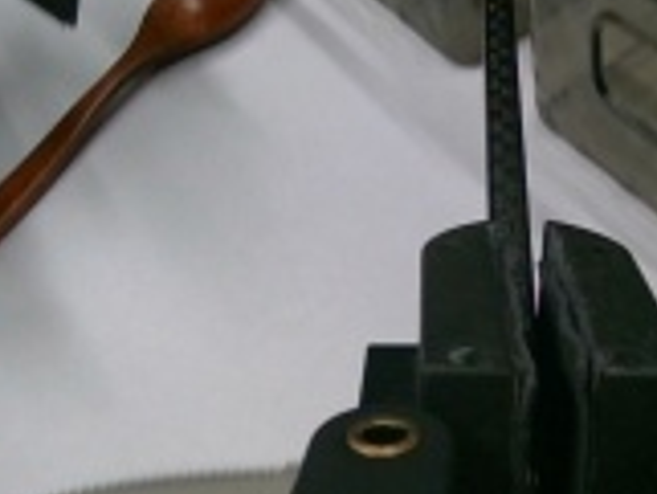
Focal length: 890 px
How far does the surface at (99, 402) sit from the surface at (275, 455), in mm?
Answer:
56 mm
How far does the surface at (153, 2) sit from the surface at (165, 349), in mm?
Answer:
155 mm
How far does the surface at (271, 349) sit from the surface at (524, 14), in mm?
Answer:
146 mm
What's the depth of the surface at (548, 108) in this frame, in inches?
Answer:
10.6 in
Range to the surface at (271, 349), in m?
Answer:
0.253 m
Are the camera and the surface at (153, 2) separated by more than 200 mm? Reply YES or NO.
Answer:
YES
